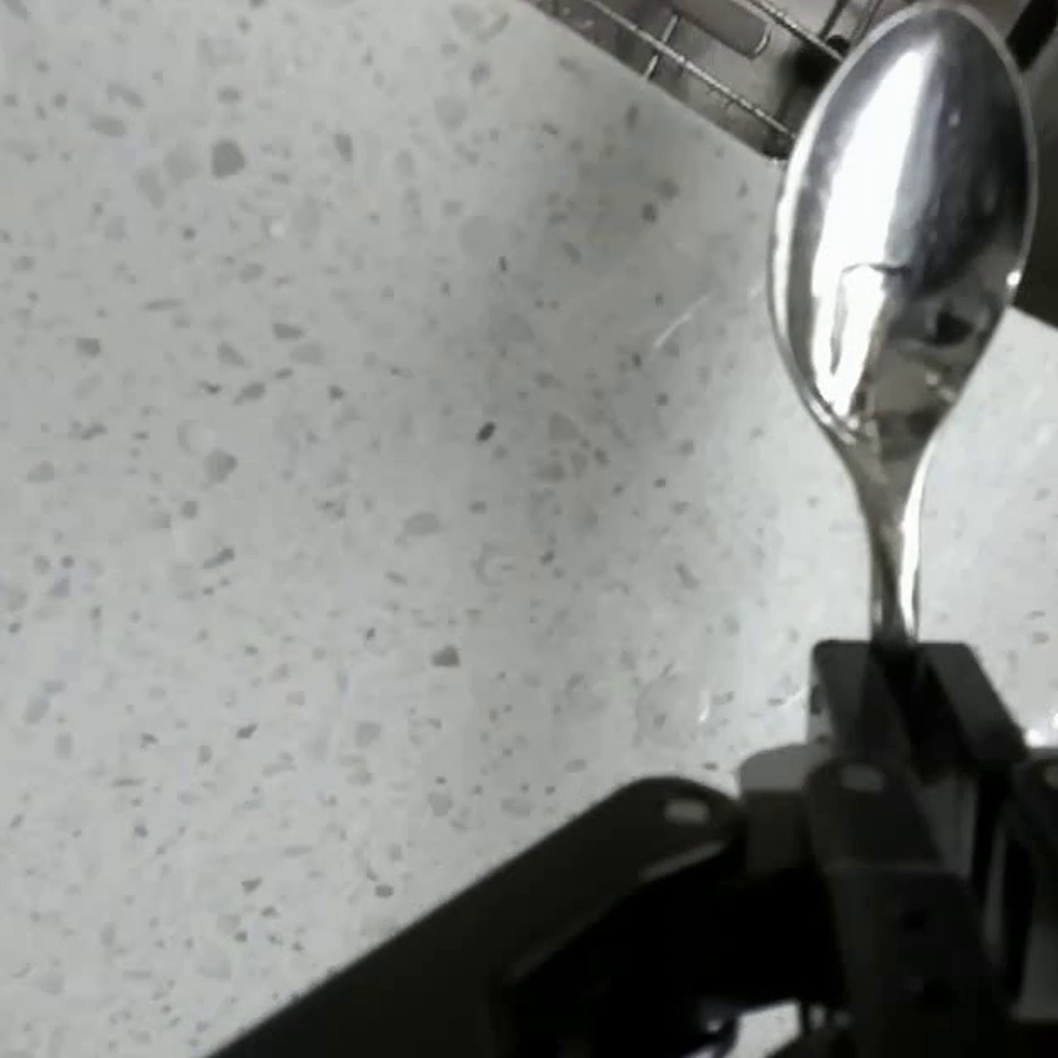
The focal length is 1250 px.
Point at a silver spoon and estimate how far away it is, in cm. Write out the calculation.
Pixel: (906, 191)
Endpoints: (769, 281), (985, 343)
Apparent size = √((985 - 769)² + (343 - 281)²) = 225 px
True size ≈ 2.9 cm
Distance = focal length · true size / apparent size = 1250 · 2.9 / 225 = 16.1 cm
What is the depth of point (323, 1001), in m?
0.09
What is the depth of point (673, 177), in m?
0.17
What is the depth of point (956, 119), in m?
0.15
